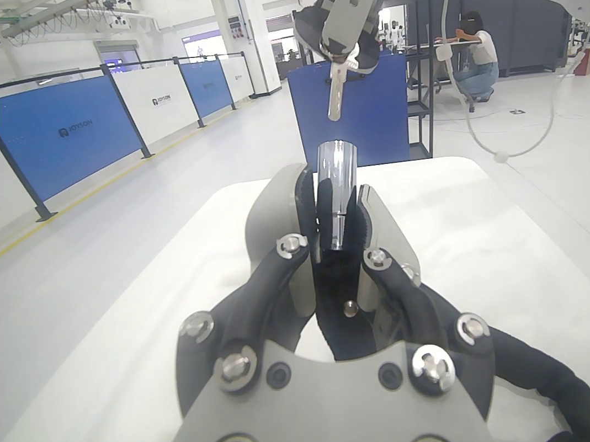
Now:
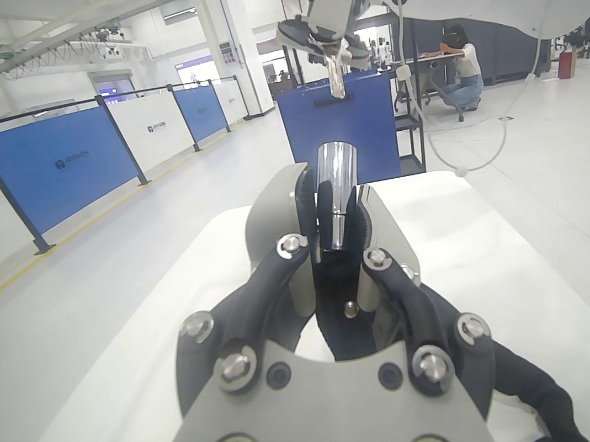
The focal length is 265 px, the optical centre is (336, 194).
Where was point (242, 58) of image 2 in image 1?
[251, 34]
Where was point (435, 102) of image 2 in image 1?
[445, 91]
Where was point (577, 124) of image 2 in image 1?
[589, 122]
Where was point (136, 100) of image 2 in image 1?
[141, 72]
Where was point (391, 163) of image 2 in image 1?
[400, 149]
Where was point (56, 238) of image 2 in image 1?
[58, 206]
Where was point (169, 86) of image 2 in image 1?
[175, 59]
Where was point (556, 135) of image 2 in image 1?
[567, 132]
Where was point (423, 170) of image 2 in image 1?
[431, 158]
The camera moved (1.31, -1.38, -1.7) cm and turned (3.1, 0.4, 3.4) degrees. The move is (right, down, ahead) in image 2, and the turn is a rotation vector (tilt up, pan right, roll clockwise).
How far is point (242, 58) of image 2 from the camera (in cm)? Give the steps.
Same point in image 1: (251, 34)
Lens distortion: small
Corrected for the turn = (251, 34) rotated by (-3.1, -0.4, -3.4) degrees = (243, 58)
Shift in x = 243 - 242 = 1 px, too small to triangulate
Depth by eye: about 520.1 cm
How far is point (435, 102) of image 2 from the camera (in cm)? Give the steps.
Same point in image 1: (445, 91)
Lens distortion: small
Corrected for the turn = (445, 91) rotated by (-3.1, -0.4, -3.4) degrees = (435, 101)
Shift in y = 101 - 102 = -1 px, too small to triangulate
Depth by eye: about 405.9 cm
